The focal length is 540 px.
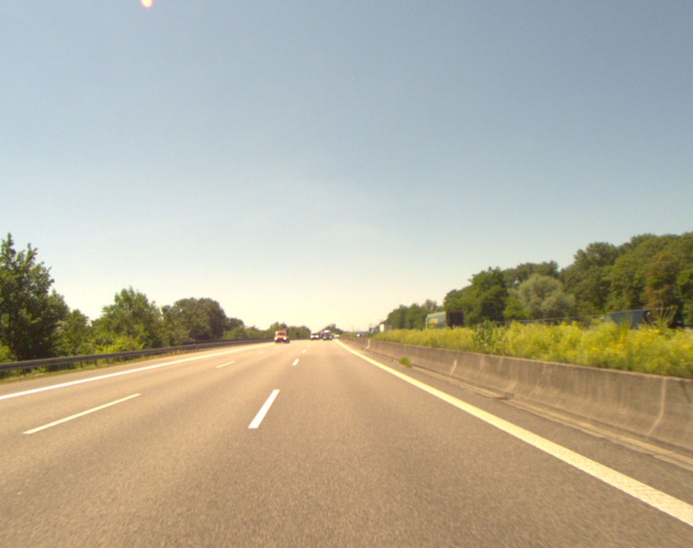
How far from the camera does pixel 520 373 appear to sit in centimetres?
1181

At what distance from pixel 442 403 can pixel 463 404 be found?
44 cm

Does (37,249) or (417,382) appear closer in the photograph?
(417,382)

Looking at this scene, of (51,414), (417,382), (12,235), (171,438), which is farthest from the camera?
(12,235)

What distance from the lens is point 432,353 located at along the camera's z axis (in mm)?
20761

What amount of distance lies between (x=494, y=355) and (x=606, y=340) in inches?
113

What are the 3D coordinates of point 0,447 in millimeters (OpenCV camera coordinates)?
(-5483, 2728, 7852)

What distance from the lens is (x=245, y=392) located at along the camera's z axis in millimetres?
14978

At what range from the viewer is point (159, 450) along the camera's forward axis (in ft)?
24.5

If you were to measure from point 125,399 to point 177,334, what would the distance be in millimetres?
48692

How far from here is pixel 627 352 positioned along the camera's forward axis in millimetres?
10097

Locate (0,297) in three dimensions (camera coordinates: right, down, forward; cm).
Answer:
(-1897, 132, 2811)

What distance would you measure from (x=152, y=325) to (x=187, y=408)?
1579 inches

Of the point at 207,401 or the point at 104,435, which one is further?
the point at 207,401

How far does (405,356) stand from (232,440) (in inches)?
757

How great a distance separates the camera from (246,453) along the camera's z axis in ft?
23.7

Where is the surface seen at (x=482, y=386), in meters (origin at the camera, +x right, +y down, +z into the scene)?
(3.36, 2.90, 13.88)

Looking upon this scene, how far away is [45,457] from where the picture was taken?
7.06 m

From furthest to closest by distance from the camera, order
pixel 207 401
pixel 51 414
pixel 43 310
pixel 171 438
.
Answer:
pixel 43 310, pixel 207 401, pixel 51 414, pixel 171 438

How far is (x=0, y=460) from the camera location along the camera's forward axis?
7.00m

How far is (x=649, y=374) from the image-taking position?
25.8ft

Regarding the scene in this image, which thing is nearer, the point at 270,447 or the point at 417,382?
the point at 270,447

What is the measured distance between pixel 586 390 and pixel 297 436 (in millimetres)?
4709
